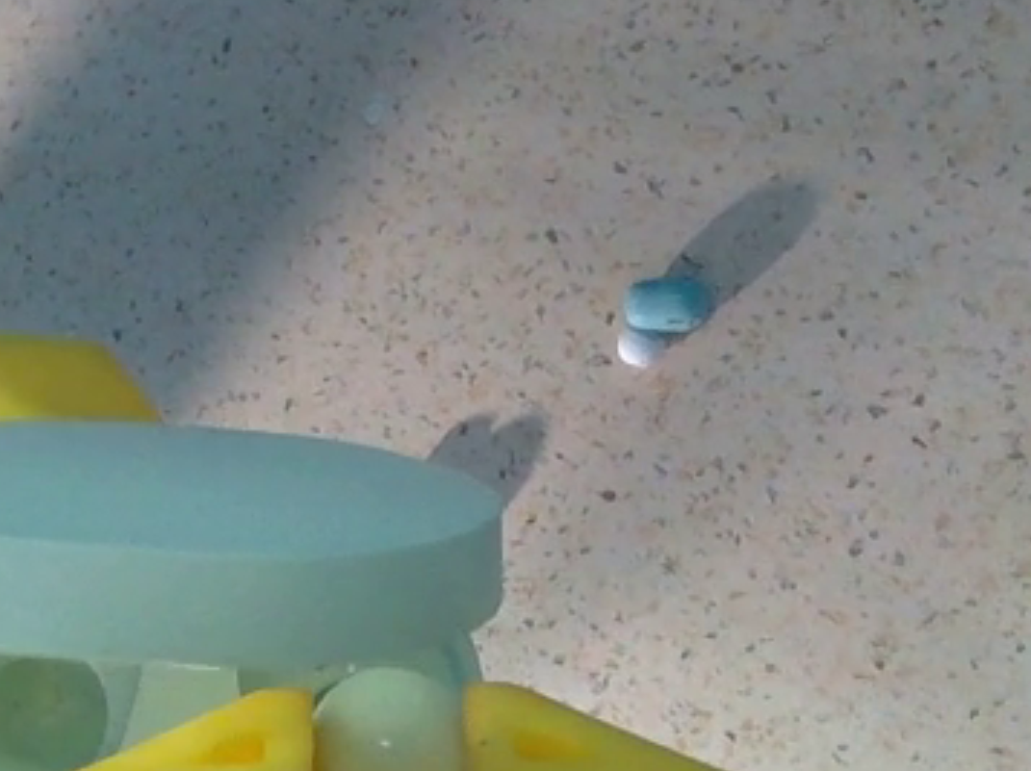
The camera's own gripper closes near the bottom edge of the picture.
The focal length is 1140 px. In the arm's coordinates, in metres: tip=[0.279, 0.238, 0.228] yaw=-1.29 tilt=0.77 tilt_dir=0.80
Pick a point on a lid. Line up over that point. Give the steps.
Lid: pixel (64, 541)
Going straight down, the gripper lands at: (390, 749)
Error right in the picture ~ -0.011 m
Error up in the picture ~ 0.018 m
Picture right, in the arm's axes = (cos(yaw), sin(yaw)) = (cos(-1.29), sin(-1.29)) = (0.277, -0.961)
Picture up, in the arm's axes = (-sin(yaw), cos(yaw)) = (0.961, 0.277)
Move = error right * picture right + error up * picture up = -0.011 * (0.277, -0.961) + 0.018 * (0.961, 0.277) = (0.014, 0.016) m
New position = tip + move = (0.279, 0.238) + (0.014, 0.016) = (0.293, 0.254) m
Distance to move = sqrt(0.014**2 + 0.016**2) = 0.021 m
Lined up to begin with (within 0.02 m)? 0.021 >= 0.02, so no
